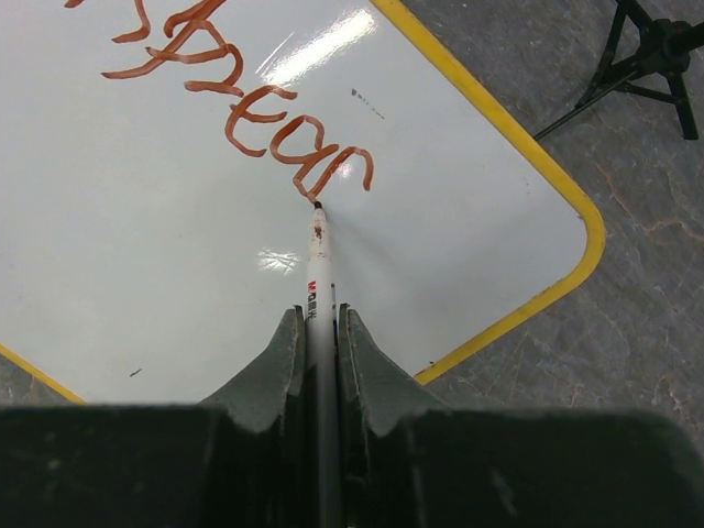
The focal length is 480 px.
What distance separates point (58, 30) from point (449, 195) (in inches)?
6.15

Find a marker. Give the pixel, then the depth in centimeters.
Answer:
(319,259), 15.8 centimeters

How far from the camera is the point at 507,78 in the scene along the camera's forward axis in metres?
0.38

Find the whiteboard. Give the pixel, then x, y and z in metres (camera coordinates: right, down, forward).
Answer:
(65, 253), at (-0.138, -0.005, 0.222)

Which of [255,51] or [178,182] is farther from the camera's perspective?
[178,182]

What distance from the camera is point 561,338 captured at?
0.40 metres

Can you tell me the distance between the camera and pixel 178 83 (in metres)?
0.17

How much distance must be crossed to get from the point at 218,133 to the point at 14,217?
0.12 m

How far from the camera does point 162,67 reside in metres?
0.17

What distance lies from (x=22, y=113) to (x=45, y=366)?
0.500 feet

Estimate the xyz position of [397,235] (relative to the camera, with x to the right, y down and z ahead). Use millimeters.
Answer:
(18, -11, 189)

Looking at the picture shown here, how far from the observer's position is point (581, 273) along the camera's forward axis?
0.19m

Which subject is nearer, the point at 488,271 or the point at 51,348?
the point at 488,271

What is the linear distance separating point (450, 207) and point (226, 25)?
0.333ft

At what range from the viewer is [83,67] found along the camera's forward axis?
0.17m

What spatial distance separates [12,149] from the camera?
7.78 inches

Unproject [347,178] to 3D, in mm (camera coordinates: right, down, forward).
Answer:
(-2, -32, 180)

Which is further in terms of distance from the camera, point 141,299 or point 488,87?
point 488,87

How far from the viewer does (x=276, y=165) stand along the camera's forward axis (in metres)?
0.18
